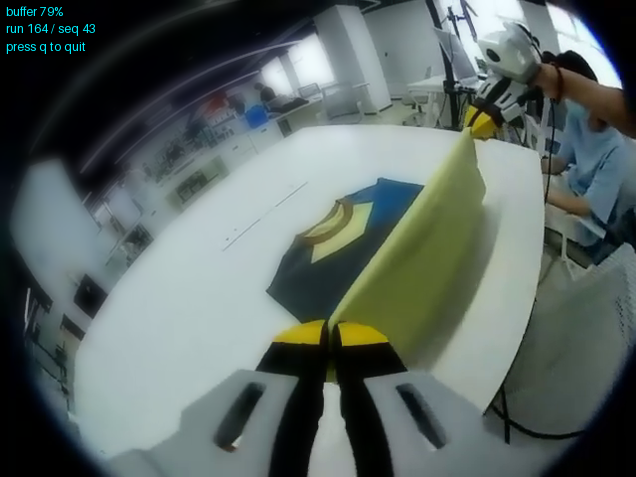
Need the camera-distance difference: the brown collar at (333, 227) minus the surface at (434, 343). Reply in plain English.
The brown collar at (333, 227) is 199 millimetres farther back.
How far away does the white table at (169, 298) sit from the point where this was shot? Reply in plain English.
Roughly 411 millimetres from the viewpoint.
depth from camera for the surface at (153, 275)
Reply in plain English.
It's about 532 millimetres away.
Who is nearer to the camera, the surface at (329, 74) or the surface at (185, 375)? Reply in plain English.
The surface at (185, 375) is closer to the camera.
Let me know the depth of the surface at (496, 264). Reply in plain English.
Roughly 222 millimetres.
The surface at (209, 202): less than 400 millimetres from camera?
no
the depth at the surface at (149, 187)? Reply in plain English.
Maybe 1572 millimetres.
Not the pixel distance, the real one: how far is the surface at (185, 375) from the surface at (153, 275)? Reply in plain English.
I get 468 millimetres.
